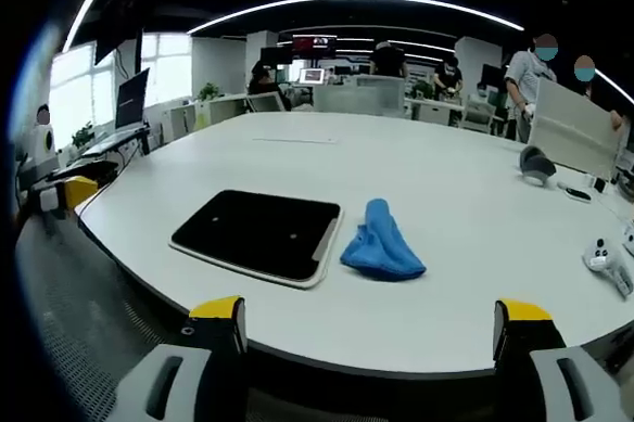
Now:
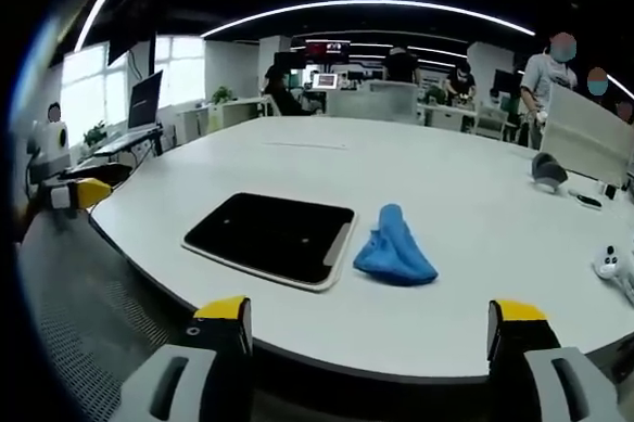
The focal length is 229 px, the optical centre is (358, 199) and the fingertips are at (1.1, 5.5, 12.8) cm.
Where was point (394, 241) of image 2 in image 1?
[381, 236]
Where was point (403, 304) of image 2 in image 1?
[391, 300]
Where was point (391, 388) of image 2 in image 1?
[387, 385]
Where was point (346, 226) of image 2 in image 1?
[334, 221]
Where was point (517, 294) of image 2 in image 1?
[512, 290]
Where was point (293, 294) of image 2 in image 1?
[281, 292]
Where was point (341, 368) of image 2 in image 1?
[336, 366]
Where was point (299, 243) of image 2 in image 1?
[287, 239]
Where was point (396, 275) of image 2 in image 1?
[384, 270]
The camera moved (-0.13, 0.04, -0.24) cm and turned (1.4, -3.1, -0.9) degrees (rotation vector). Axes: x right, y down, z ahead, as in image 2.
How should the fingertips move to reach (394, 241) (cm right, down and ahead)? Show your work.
Same point in image 1: (381, 236)
Lens distortion: small
Without the rotation = (381, 236) rotated by (-1.4, 3.1, 0.9) degrees = (393, 243)
Parallax in y = 243 - 241 = 2 px, too small to triangulate
Depth ~ 25.8 cm
Right of the camera = (x - centre x) * depth / focal length = (394 - 358) * 25.8 / 229 = 4.1 cm
Down from the camera = (y - centre y) * depth / focal length = (241 - 199) * 25.8 / 229 = 4.7 cm
Offset = (right, down, depth) - fingertips = (4.1, 4.7, 25.8) - (1.1, 5.5, 12.8) = (3.0, -0.8, 13.0) cm
Is that point where the fingertips would close? no
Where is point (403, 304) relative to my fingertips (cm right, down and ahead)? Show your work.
Same point in image 1: (391, 300)
Lens distortion: small
Without the rotation = (391, 300) rotated by (-1.4, 3.1, 0.9) degrees = (403, 308)
Parallax in y = 308 - 304 = 4 px, too small to triangulate
Depth ~ 20.8 cm
Right of the camera ~ 4.5 cm
Down from the camera ~ 10.4 cm
Offset = (right, down, depth) - fingertips = (4.5, 10.4, 20.8) - (1.1, 5.5, 12.8) = (3.4, 4.9, 8.0) cm
Is that point where the fingertips would close? no
